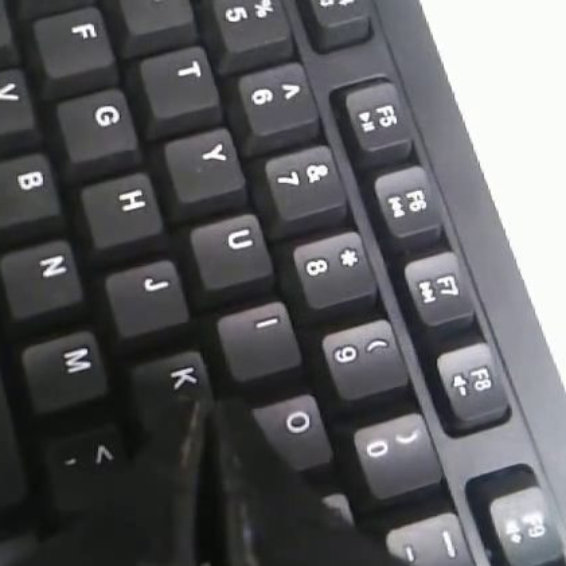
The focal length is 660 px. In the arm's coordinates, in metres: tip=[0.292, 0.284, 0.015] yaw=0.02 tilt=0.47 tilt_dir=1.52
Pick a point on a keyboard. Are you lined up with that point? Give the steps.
Keyboard: pixel (121, 202)
Going straight down, the gripper lands at: (204, 474)
Gap right in the picture ≈ -0.018 m
Gap up in the picture ≈ 0.054 m
Picture right, in the arm's axes = (cos(yaw), sin(yaw)) = (cos(0.02), sin(0.02)) = (1.000, 0.020)
Picture up, in the arm's axes = (-sin(yaw), cos(yaw)) = (-0.020, 1.000)
Move = gap right × picture right + gap up × picture up = -0.018 × (1.000, 0.020) + 0.054 × (-0.020, 1.000) = (-0.019, 0.054) m
New position = tip + move = (0.292, 0.284) + (-0.019, 0.054) = (0.273, 0.338) m
Length of the move = √((-0.019)² + 0.054²) = 0.057 m
Lined up (within 0.02 m)? 0.057 ≥ 0.02, so no
